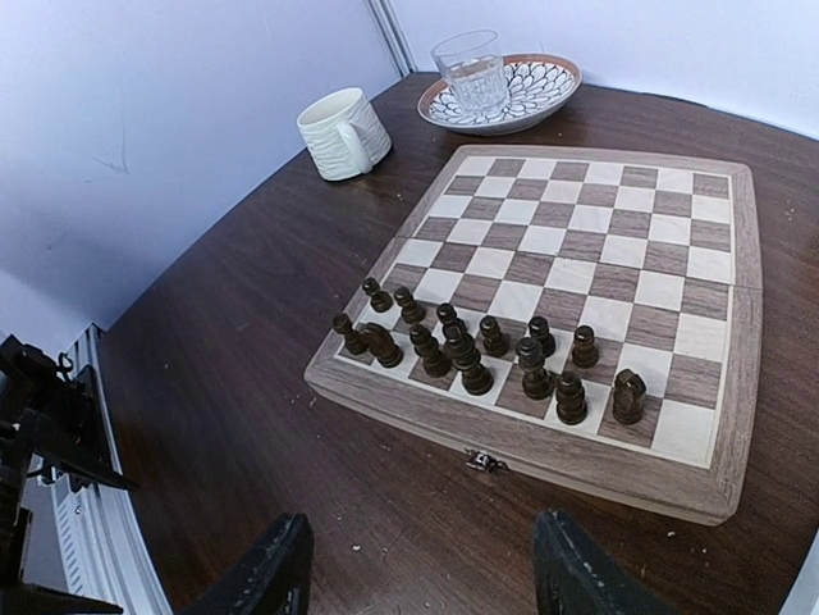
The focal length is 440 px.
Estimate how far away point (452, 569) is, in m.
0.21
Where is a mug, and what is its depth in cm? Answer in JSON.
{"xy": [342, 131], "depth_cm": 45.0}
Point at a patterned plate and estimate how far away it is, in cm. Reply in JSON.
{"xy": [544, 82], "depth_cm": 49.9}
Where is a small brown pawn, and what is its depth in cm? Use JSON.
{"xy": [584, 351], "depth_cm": 22.8}
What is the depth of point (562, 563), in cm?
7.3
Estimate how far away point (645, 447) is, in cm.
19.3
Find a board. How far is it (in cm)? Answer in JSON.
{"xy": [627, 244], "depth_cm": 27.7}
